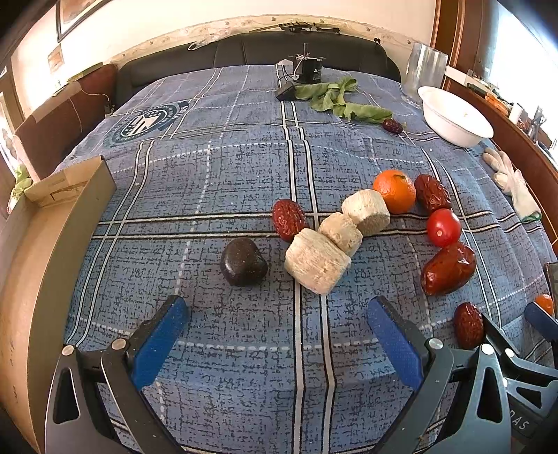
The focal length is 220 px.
Ranking the surface at (444, 263) and the surface at (433, 254) by distance from the camera, which comes out farther? Answer: surface at (433, 254)
What's the depth to the surface at (146, 131) in cm? Number only. Answer: 24.4
In terms of distance to the camera, which is greater: the surface at (132, 152) or the surface at (389, 393)? Answer: surface at (132, 152)
Estimate how far from the lens the surface at (242, 324) is. Measure in cm. Number only. Answer: 10.6
